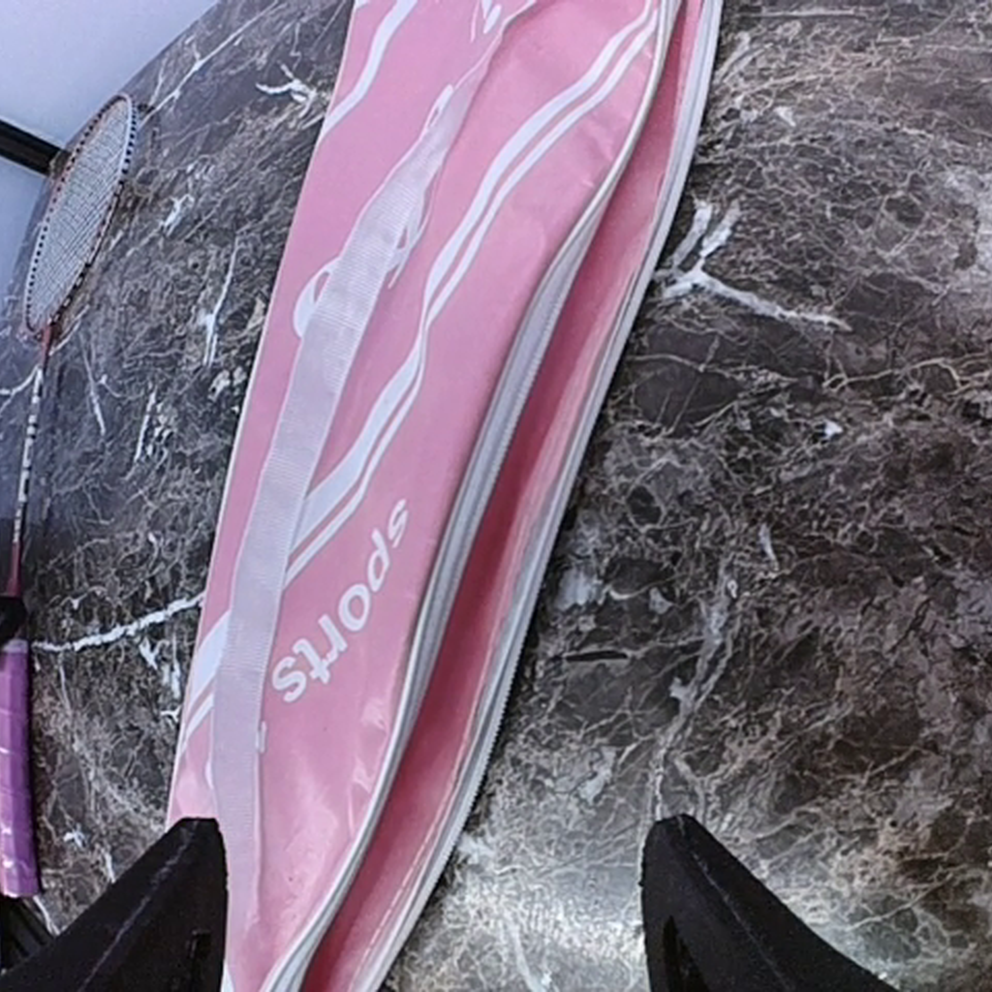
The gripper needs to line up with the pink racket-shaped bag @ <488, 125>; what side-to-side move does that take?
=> 0.017 m right
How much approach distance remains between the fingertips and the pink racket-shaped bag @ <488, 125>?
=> around 0.167 m
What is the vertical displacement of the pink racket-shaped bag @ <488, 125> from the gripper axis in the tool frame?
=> 0.106 m up
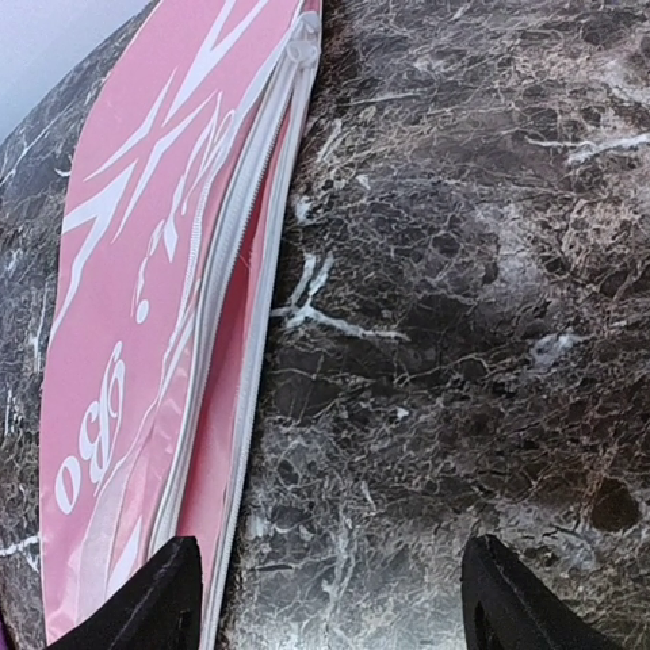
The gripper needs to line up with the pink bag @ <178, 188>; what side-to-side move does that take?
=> 0.082 m left
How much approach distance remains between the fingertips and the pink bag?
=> around 0.176 m
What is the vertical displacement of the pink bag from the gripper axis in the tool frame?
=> 0.053 m up
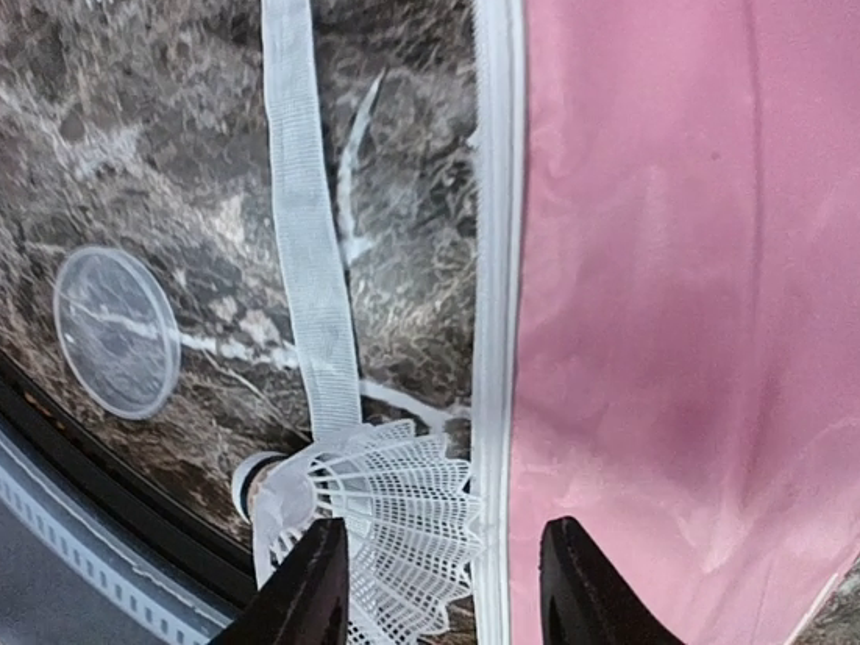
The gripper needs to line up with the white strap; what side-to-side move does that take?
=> 0.039 m left
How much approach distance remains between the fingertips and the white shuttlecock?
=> around 0.049 m
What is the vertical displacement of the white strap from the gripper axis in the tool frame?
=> 0.041 m up
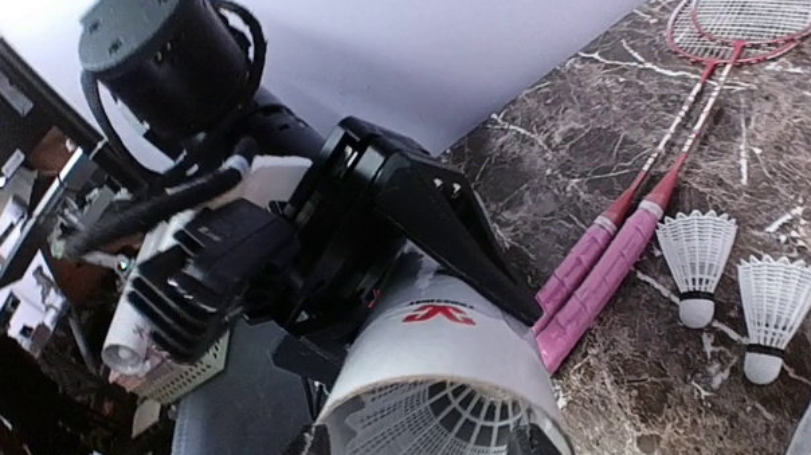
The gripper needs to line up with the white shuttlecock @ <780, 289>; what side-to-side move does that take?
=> 0.222 m right
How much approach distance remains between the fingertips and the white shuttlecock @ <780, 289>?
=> around 0.116 m
